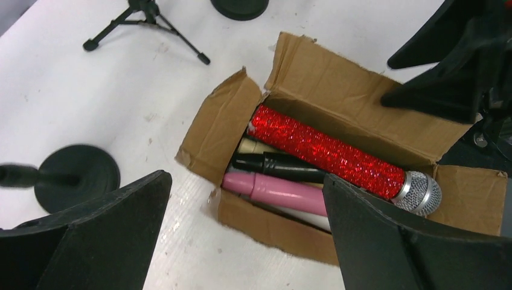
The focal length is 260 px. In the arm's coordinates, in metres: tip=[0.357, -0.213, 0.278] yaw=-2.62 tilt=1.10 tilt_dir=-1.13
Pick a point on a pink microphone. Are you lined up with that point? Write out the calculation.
Pink microphone: pixel (276, 191)
Going straight down, the gripper lands at: (229, 190)
Offset right in the image: about 0.055 m
Offset up in the image: about -0.001 m
Image right, in the arm's axes = (cos(yaw), sin(yaw)) = (cos(-2.62), sin(-2.62)) = (-0.867, -0.498)
Image up, in the arm's axes = (-sin(yaw), cos(yaw)) = (0.498, -0.867)
Move = offset right * image right + offset up * image up = 0.055 * (-0.867, -0.498) + (-0.001) * (0.498, -0.867) = (-0.048, -0.027) m
Goal = tip + move = (0.357, -0.213) + (-0.048, -0.027) = (0.309, -0.240) m
Distance to move = sqrt((-0.048)^2 + (-0.027)^2) = 0.055 m
Lined up (within 0.02 m)? 0.055 >= 0.02, so no
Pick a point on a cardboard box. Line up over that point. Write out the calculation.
Cardboard box: pixel (326, 92)
Going straight down, the gripper lands at: (229, 190)
Offset right in the image: about 0.105 m
Offset up in the image: about 0.110 m
Image right, in the arm's axes = (cos(yaw), sin(yaw)) = (cos(-2.62), sin(-2.62)) = (-0.867, -0.498)
Image up, in the arm's axes = (-sin(yaw), cos(yaw)) = (0.498, -0.867)
Move = offset right * image right + offset up * image up = 0.105 * (-0.867, -0.498) + 0.110 * (0.498, -0.867) = (-0.036, -0.148) m
Goal = tip + move = (0.357, -0.213) + (-0.036, -0.148) = (0.321, -0.361) m
Distance to move = sqrt((-0.036)^2 + (-0.148)^2) = 0.152 m
Already lined up (within 0.02 m)? 0.152 >= 0.02, so no
